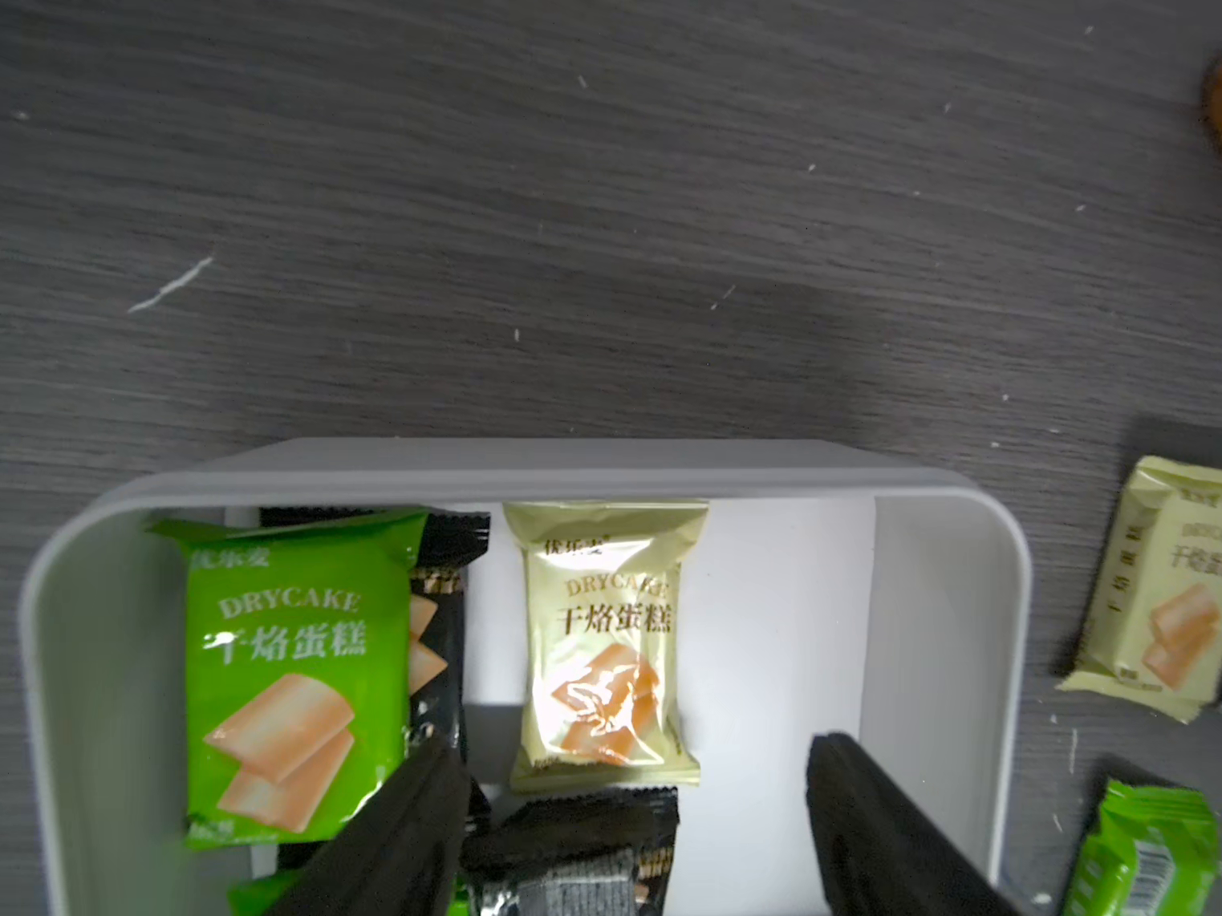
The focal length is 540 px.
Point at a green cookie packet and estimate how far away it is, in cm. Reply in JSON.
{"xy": [298, 596], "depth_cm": 10.7}
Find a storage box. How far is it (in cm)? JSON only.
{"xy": [854, 576], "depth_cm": 16.9}
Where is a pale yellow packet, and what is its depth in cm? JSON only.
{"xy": [1191, 516], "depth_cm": 17.0}
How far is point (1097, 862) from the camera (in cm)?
19.1
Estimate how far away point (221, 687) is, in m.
0.105
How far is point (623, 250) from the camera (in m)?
0.146
